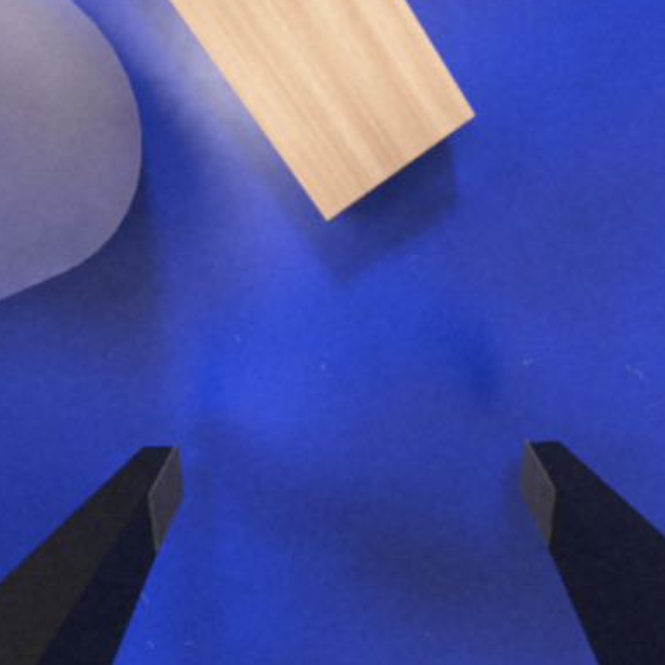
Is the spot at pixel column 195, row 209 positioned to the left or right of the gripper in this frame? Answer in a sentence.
The side of the gripper that the spot at pixel column 195, row 209 is on is the left.
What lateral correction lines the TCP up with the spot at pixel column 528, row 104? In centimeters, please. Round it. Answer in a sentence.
Measured left/right from the fingertips, the spot at pixel column 528, row 104 sits 4 cm to the right.
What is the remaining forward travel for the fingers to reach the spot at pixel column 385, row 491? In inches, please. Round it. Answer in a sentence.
The remaining forward travel before the fingers are even with the spot at pixel column 385, row 491 is 1 in.
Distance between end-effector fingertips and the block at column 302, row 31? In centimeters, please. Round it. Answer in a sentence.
The distance from the fingertips to the block at column 302, row 31 is 9 cm.
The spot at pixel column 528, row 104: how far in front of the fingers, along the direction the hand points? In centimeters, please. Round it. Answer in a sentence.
Moving straight along its axis, the tool tip reaches the level of the spot at pixel column 528, row 104 after 3 cm.
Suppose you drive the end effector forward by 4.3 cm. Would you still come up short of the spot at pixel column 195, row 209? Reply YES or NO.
NO
